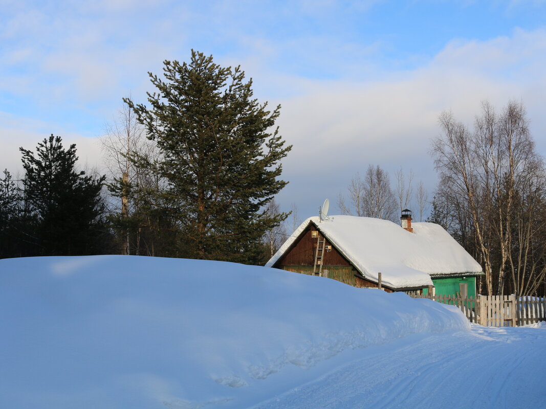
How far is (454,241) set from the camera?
3177cm

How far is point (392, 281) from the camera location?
1991cm

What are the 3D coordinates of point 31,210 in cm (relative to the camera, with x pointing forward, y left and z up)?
(3135, 1647, -40)

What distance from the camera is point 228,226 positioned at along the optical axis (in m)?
20.9

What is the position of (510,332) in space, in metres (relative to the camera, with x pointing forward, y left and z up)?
(12.06, -6.36, -3.44)

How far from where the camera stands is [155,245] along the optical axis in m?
26.9

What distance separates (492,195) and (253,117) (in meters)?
16.0

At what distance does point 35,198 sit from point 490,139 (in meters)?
28.0

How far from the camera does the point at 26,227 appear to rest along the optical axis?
29602 mm

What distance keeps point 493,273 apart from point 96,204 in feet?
100

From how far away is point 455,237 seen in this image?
43.7 m

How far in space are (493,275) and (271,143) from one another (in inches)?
971

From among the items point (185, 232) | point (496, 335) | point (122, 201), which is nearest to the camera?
point (496, 335)

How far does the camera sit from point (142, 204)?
826 inches

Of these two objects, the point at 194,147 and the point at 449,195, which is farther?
the point at 449,195

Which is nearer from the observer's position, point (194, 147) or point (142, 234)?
point (194, 147)

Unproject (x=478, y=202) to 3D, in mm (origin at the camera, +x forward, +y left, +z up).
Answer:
(28996, -13239, 116)

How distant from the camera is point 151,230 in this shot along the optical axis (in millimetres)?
21467

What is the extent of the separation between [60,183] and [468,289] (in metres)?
25.5

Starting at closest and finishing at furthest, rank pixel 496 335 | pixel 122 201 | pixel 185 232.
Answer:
1. pixel 496 335
2. pixel 185 232
3. pixel 122 201

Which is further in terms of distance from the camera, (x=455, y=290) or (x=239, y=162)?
(x=455, y=290)

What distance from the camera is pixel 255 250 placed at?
21507mm

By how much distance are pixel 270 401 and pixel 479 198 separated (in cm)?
2727
